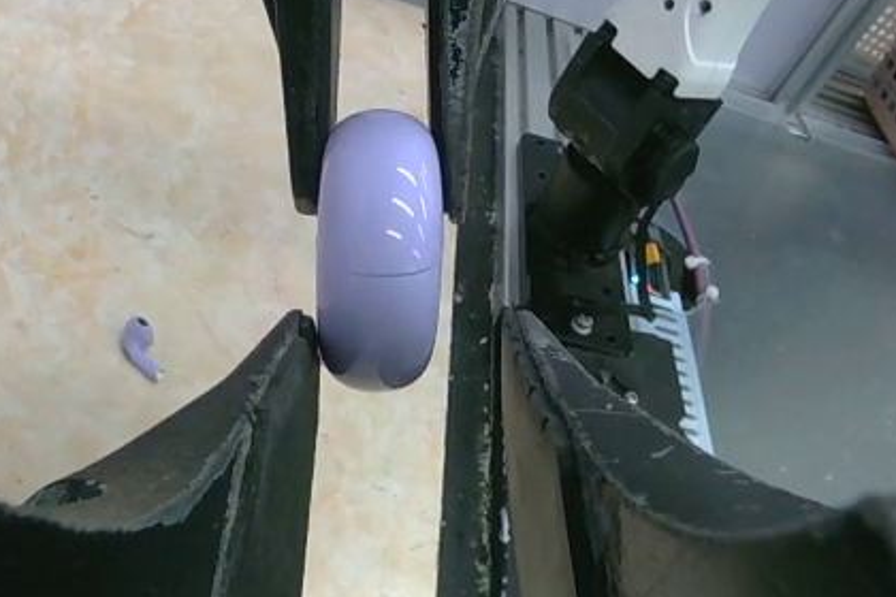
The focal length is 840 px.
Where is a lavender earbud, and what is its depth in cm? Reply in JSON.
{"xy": [137, 335], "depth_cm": 40.4}
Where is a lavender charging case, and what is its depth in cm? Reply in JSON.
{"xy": [380, 207], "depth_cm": 12.9}
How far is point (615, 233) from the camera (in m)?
0.531
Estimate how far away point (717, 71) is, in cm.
44.5
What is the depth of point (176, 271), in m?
0.451
